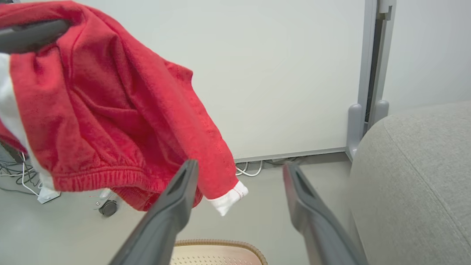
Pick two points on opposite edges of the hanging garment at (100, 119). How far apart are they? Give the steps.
Real size ~ 10.6 cm
Endpoints: (54, 188), (149, 48)
Apparent size = sqrt((149 - 54)**2 + (188 - 48)**2) = 169 px
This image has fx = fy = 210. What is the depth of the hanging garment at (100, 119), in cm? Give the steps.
Depth = focal length * real size / apparent size = 210 * 10.6 / 169 = 13.2 cm
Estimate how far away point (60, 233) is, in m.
0.814
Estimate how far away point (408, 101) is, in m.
0.656
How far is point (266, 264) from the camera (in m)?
0.399
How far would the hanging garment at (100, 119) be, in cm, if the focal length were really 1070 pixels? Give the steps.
Depth = focal length * real size / apparent size = 1070 * 10.6 / 169 = 67.1 cm
